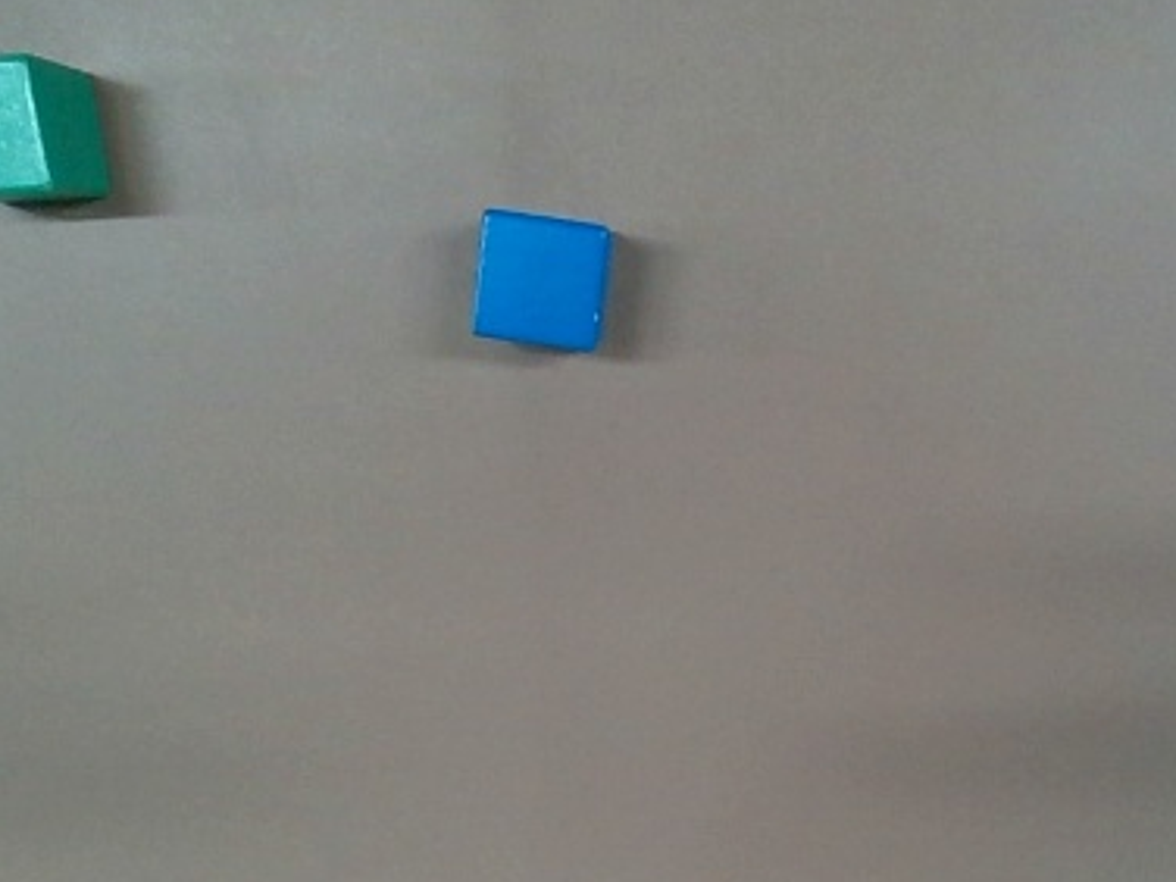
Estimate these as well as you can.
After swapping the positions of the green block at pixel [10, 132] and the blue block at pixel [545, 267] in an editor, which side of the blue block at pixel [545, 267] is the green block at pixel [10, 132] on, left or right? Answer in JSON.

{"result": "right"}

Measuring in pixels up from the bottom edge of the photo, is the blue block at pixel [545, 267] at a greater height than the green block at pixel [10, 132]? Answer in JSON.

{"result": "no"}

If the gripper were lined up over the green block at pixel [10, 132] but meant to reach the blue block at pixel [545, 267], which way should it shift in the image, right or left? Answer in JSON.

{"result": "right"}

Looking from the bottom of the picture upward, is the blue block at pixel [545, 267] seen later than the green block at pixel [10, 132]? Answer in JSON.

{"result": "no"}

